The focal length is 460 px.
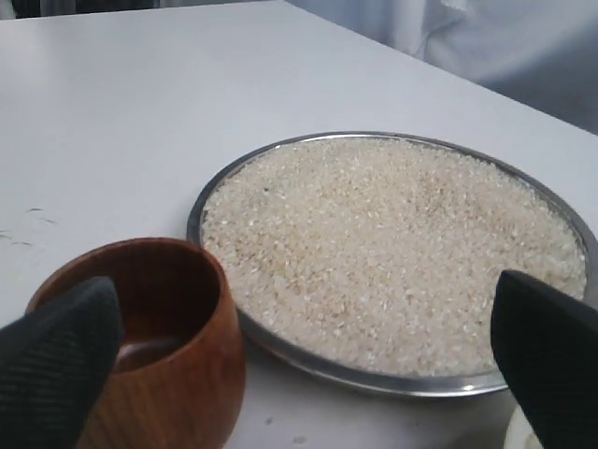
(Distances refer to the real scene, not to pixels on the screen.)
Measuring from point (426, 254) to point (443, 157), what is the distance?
11.2 cm

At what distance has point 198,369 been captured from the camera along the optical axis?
0.15 meters

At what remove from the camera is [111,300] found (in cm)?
10.1

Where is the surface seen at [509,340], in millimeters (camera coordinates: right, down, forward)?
(45, 29, 99)

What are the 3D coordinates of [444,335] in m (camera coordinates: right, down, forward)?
(0.066, 0.059, 0.210)

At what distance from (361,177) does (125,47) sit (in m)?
0.51

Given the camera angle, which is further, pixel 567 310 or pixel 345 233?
pixel 345 233

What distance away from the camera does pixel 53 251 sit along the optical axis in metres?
0.30

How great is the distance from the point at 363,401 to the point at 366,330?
0.04 meters

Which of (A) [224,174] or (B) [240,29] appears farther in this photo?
(B) [240,29]

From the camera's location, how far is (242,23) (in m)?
0.80

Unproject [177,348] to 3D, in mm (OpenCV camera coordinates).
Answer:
(-55, 64, 207)

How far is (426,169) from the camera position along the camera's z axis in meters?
0.33

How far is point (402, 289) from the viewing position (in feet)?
0.77

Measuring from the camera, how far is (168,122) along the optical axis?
464mm

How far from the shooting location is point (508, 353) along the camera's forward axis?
0.325 ft

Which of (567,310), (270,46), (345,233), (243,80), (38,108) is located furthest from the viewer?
(270,46)

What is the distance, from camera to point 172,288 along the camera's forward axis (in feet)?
0.64

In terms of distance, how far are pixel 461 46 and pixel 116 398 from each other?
34.17 inches

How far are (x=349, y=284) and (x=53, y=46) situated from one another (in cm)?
62.4

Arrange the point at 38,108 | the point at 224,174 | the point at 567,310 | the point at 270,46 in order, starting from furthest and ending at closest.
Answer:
the point at 270,46 → the point at 38,108 → the point at 224,174 → the point at 567,310

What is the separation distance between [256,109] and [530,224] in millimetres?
308

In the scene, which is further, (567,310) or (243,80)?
(243,80)
